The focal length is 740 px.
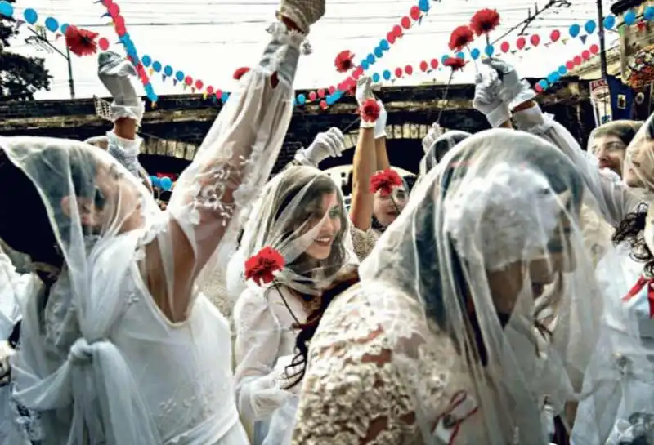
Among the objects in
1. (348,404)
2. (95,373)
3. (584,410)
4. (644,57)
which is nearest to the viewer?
(348,404)

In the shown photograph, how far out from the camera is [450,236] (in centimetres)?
151

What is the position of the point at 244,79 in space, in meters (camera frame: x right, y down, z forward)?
(-0.21, -0.37, 1.93)

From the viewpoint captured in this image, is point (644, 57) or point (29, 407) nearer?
point (29, 407)

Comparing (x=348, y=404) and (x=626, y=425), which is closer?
(x=348, y=404)

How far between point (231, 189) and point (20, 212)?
0.63 m

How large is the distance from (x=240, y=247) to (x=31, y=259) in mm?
1334

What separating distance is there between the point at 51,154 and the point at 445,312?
1166 mm

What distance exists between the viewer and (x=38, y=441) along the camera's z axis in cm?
209

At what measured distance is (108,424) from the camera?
1912mm

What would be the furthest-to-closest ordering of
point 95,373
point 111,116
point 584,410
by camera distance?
point 111,116 → point 584,410 → point 95,373

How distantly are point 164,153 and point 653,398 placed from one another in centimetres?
1351

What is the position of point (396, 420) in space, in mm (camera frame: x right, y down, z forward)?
(136, 390, 1461)

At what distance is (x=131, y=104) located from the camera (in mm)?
4238

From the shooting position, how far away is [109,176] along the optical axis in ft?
6.77

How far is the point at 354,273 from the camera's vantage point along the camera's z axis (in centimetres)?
224

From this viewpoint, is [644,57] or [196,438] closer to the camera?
[196,438]

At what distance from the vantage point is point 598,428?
2258 millimetres

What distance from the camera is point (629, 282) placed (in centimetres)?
280

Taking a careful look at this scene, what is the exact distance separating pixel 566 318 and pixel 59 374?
1314mm

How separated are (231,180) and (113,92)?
263cm

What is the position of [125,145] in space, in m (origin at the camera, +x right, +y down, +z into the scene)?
(-1.13, -0.43, 4.15)

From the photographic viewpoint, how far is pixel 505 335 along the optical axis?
1.50 metres
